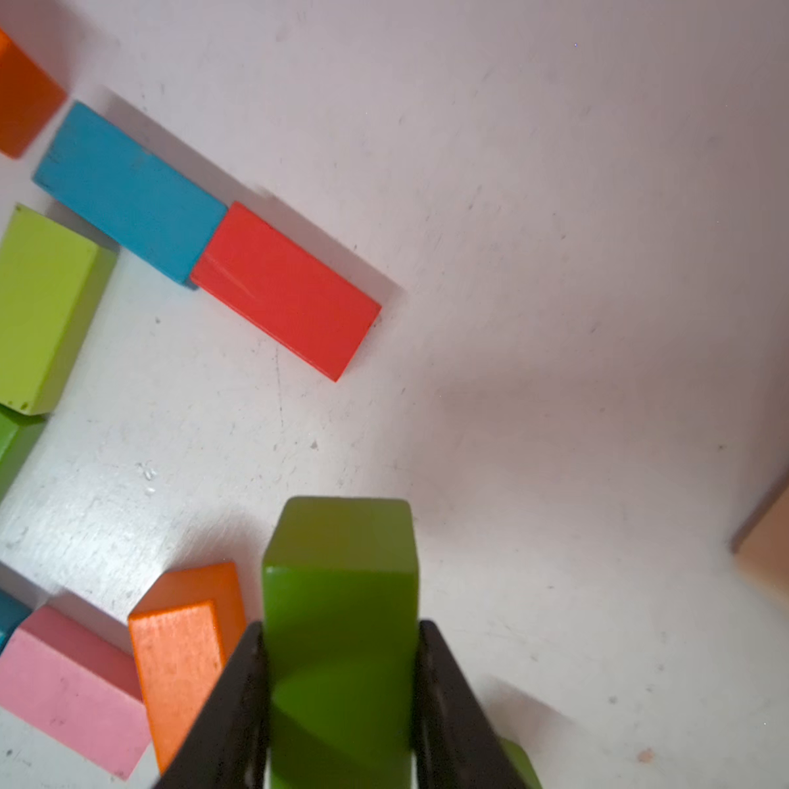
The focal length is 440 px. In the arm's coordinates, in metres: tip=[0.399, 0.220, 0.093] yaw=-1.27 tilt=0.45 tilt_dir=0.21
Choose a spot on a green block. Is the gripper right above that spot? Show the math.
Green block: at (340, 580)
Where the gripper would land: (352, 645)
Gap right in the image ≈ -0.004 m
Gap up in the image ≈ 0.019 m
Image right, in the arm's axes = (cos(yaw), sin(yaw)) = (cos(-1.27), sin(-1.27)) = (0.296, -0.955)
Image up, in the arm's axes = (-sin(yaw), cos(yaw)) = (0.955, 0.296)
Move = gap right × image right + gap up × image up = -0.004 × (0.296, -0.955) + 0.019 × (0.955, 0.296) = (0.017, 0.009) m
Target = tip + move = (0.399, 0.220) + (0.017, 0.009) = (0.416, 0.229) m
Length of the move = √(0.017² + 0.009²) = 0.019 m
Lined up (within 0.02 m)? 0.019 < 0.02, so yes
